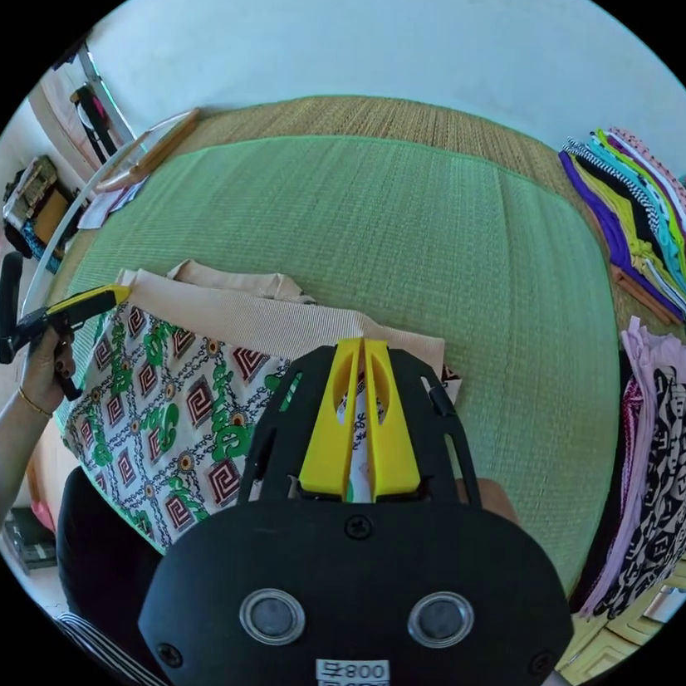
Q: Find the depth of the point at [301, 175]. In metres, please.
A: About 0.390 metres.
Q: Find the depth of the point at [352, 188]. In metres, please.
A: About 0.364 metres.
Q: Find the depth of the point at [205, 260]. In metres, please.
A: About 0.361 metres.
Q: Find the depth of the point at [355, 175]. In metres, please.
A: About 0.372 metres.
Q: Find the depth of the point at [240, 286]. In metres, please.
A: About 0.331 metres.
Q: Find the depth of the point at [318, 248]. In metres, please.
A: About 0.331 metres.
